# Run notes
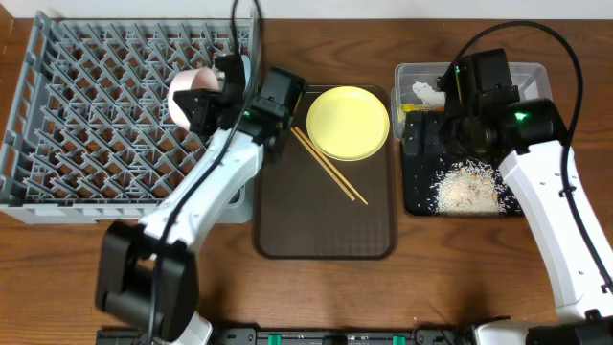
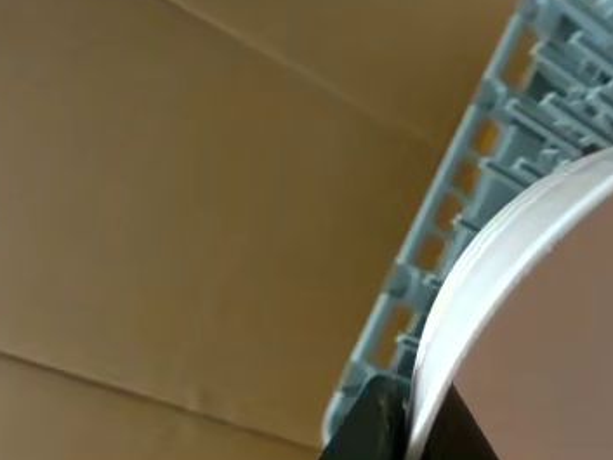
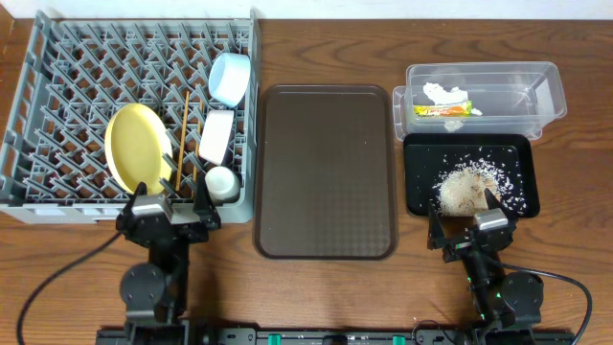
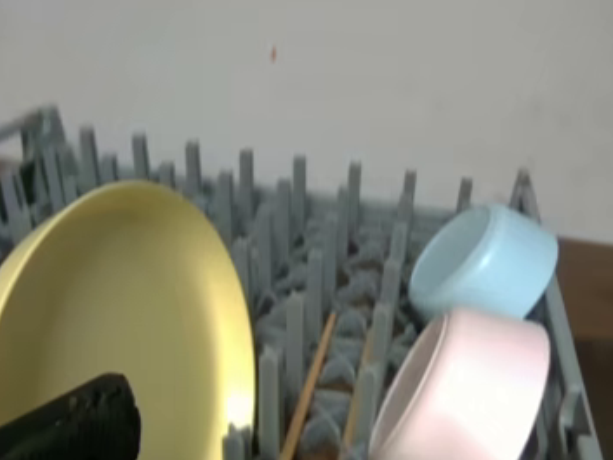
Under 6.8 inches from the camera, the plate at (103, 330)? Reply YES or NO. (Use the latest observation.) NO
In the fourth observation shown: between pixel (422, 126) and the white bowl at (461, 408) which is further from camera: pixel (422, 126)
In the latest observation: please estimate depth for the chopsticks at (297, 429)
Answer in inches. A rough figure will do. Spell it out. fourteen inches
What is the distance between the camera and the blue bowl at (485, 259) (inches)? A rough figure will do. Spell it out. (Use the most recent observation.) fourteen inches
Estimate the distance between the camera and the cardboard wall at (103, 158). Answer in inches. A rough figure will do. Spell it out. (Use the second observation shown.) twenty-three inches
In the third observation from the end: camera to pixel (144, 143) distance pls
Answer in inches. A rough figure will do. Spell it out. twenty-three inches
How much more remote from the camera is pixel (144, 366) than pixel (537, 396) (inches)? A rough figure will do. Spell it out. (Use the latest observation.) two inches
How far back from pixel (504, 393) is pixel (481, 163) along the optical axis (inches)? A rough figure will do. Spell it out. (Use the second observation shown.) fifteen inches
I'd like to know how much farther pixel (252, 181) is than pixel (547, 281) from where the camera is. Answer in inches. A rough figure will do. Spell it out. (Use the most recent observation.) nine inches
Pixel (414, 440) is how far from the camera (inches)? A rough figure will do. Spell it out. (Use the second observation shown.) three inches
